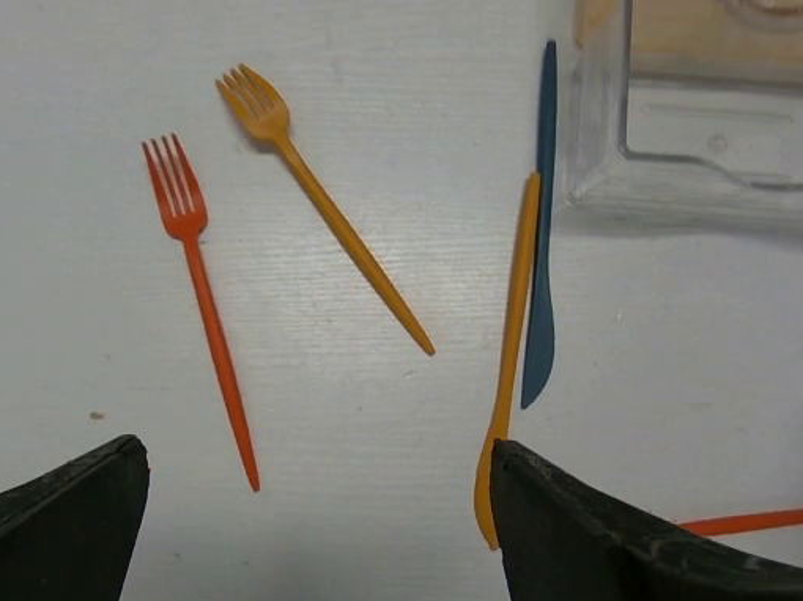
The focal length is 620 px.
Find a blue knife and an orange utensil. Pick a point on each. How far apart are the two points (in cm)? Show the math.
Blue knife: pixel (540, 345), depth ≈ 31.1 cm
Orange utensil: pixel (177, 189), depth ≈ 31.1 cm
Gap in the image plane ≈ 19.9 cm
Depth gap = 31.1 − 31.1 = 0.0 cm
Total distance = √(gap in the image plane² + depth gap²) = √(19.9² + 0.0²) = 19.9 cm
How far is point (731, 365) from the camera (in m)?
0.31
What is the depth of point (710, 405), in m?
0.31
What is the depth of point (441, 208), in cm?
31.4
